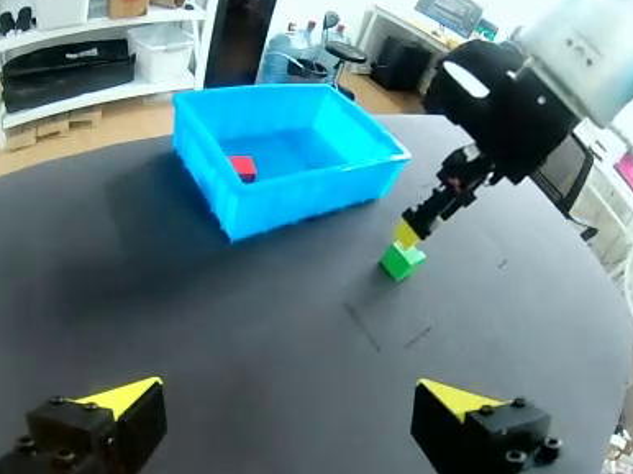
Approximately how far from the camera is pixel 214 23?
5.153ft

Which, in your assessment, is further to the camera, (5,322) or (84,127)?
(84,127)

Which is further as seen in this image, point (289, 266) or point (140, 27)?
point (140, 27)

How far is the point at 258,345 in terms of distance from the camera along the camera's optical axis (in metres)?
0.255

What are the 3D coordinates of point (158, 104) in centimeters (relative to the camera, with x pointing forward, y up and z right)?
(163.6, 73.6, -84.0)

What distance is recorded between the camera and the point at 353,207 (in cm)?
40.0

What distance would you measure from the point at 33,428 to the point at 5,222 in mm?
304

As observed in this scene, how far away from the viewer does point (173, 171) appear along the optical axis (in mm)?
351

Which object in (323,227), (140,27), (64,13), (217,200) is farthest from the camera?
(140,27)

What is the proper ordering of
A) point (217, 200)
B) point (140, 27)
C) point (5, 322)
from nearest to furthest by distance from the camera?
point (5, 322)
point (217, 200)
point (140, 27)

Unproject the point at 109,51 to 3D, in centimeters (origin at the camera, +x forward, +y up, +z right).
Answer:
(134.6, 97.6, -102.8)

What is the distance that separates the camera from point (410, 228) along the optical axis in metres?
0.289

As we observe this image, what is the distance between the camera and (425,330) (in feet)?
1.039

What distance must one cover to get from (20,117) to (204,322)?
164.1 cm

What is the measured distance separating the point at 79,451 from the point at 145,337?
0.625ft

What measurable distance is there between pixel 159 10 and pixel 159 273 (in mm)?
1584

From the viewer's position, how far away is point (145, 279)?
0.847 ft

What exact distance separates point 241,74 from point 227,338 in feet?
6.693

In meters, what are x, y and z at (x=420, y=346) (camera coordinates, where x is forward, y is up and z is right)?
(0.303, -0.101, 0.099)

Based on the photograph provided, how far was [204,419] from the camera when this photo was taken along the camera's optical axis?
0.204 meters

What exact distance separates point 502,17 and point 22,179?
3335mm

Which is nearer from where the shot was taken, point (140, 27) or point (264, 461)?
point (264, 461)

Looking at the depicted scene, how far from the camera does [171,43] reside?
57.76 inches
